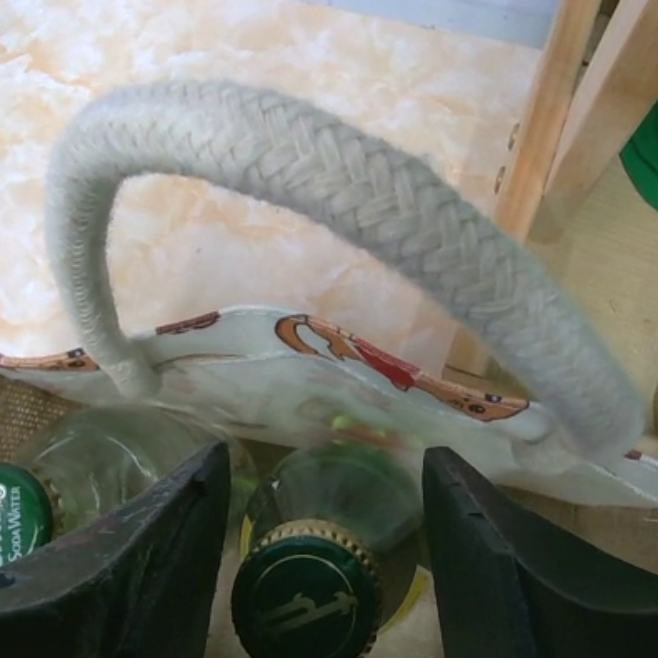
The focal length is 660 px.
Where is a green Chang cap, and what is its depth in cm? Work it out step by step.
Location: (307, 583)
Endpoints: (232, 600), (380, 600)
Size in the image = 380 − 232 = 148 px
Real size ≈ 2.6 cm
Distance = focal length × real size ÷ size in the image = 660 × 2.6 ÷ 148 = 11.6 cm
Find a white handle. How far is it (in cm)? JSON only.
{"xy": [264, 144], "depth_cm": 5.6}
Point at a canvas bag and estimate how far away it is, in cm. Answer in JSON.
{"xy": [279, 377], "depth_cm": 20.6}
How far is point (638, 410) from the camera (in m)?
0.083
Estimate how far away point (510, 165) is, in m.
0.271
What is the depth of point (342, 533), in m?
0.118
